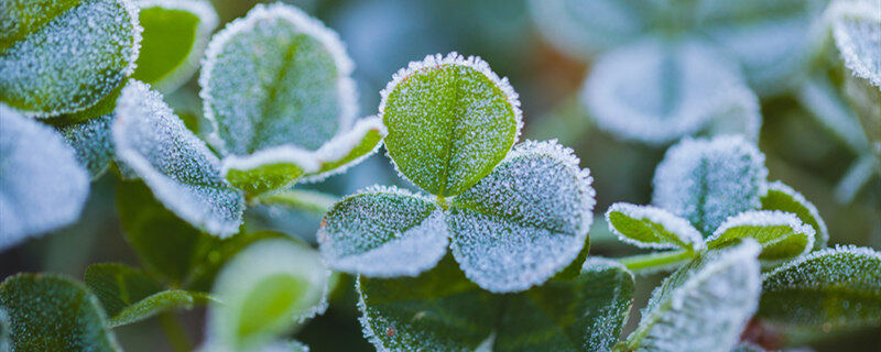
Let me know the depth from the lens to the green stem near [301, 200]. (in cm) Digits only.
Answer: 10.4
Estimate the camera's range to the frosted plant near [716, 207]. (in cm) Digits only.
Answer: 10.2
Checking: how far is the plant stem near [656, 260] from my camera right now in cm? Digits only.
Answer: 10.0
